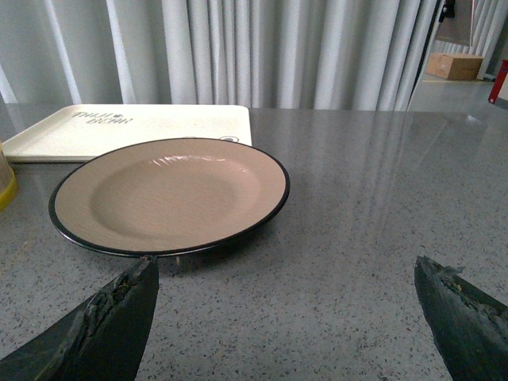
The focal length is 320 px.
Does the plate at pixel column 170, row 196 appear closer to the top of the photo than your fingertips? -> Yep
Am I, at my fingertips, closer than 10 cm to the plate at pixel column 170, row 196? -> Nope
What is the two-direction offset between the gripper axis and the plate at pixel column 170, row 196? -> Left by 10.0 cm / down by 10.4 cm
